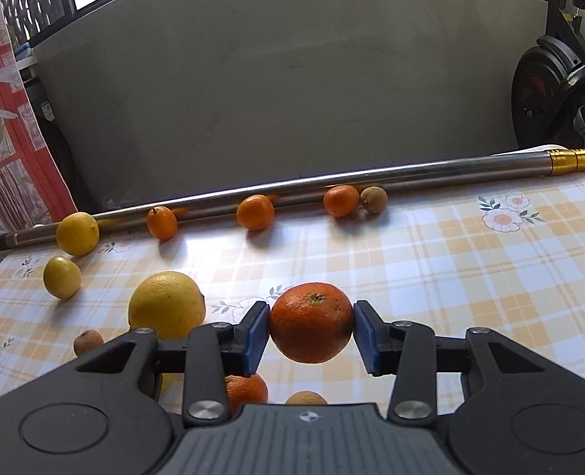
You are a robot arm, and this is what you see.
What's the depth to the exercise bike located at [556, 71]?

69.9 cm

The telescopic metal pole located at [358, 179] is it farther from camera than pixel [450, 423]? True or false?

true

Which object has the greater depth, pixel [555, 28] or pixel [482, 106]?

pixel [482, 106]

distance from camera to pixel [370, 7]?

99.9 cm

